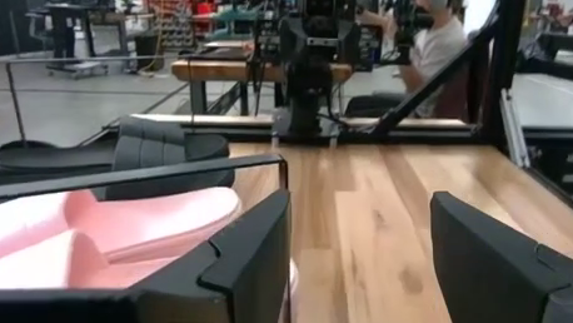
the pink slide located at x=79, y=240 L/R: left
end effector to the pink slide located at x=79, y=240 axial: 5.3 inches
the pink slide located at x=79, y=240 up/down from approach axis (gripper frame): down by 3.9 inches
